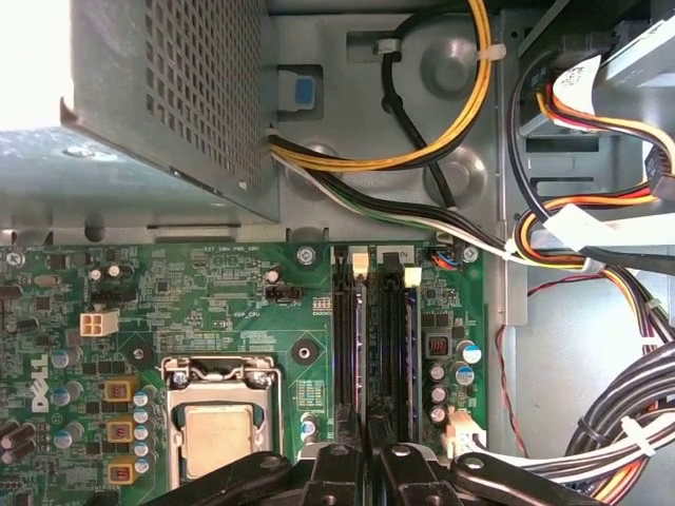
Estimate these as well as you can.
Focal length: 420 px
Input: How far back from the lens is point x=537, y=161, in m?
Output: 0.190
Input: How far from the camera would you say point x=344, y=82 is, in m?
Output: 0.195
Input: quick check: point x=373, y=330 or point x=229, y=172 closer to cam?
Output: point x=229, y=172
Input: Could you check if point x=312, y=225 is closer to the camera than 0.08 m? True or false?
Output: false
Input: What's the depth to point x=270, y=415, in m?
Output: 0.182
Input: dist point x=229, y=172 to point x=270, y=415, in m?
Output: 0.115
Input: Need depth of point x=559, y=180 from the camera. (in m)
Output: 0.190
